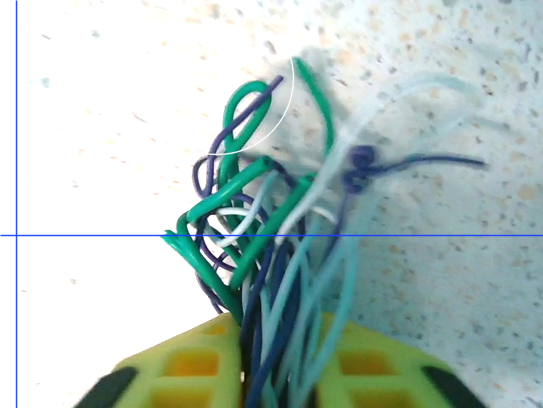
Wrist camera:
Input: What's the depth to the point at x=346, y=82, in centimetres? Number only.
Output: 10.1
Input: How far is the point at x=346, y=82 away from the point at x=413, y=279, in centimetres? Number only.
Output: 6.4
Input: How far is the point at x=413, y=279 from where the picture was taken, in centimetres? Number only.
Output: 10.2
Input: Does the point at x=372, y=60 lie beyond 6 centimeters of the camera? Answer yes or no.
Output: Yes
